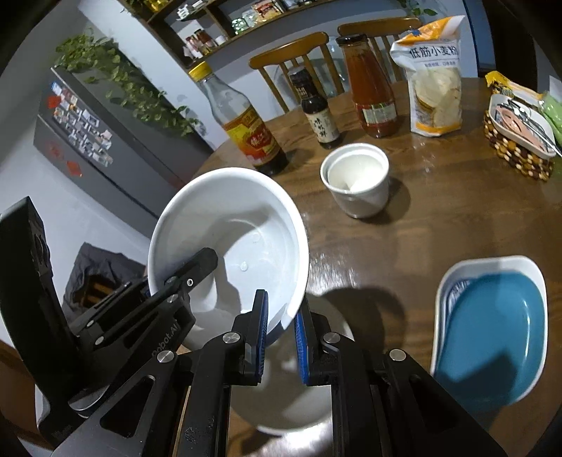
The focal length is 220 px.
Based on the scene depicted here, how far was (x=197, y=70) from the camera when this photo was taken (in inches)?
8.94

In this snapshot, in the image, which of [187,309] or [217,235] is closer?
[187,309]

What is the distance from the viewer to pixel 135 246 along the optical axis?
1.64m

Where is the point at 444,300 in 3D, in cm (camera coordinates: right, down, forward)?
(15.9, 5.8, 15.7)

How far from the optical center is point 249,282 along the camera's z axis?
158 mm

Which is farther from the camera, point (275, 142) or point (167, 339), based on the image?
point (275, 142)

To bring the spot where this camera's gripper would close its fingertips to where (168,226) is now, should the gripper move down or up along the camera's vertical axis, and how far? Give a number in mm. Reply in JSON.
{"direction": "up", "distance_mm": 47}

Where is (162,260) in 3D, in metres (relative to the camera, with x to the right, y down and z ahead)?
(-0.086, 0.015, 0.143)

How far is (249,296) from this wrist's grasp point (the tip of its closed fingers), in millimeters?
36

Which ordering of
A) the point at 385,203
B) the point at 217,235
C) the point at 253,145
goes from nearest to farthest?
1. the point at 217,235
2. the point at 385,203
3. the point at 253,145

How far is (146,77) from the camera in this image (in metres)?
0.85

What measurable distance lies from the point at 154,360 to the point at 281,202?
3.76 inches

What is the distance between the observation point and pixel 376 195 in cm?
22.2

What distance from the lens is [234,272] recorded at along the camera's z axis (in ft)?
0.54

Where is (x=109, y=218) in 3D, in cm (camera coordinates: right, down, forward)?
(-143.3, -18.5, 141.4)

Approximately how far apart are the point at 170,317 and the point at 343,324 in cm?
13.3

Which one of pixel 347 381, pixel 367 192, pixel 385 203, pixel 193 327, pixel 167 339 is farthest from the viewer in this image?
pixel 385 203

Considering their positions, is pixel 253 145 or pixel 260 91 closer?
pixel 253 145

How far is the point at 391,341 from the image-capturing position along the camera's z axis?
17.9 cm

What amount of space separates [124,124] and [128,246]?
1.14m

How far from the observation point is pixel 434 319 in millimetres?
166

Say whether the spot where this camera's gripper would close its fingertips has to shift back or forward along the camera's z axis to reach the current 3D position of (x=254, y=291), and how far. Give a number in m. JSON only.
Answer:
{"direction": "forward", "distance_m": 0.026}

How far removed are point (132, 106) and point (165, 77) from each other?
0.26 meters

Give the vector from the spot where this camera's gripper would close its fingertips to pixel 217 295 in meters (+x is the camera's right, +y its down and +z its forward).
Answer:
(-0.050, 0.007, 0.034)

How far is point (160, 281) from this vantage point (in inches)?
5.42

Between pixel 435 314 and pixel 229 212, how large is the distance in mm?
218

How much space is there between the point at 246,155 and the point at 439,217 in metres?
0.32
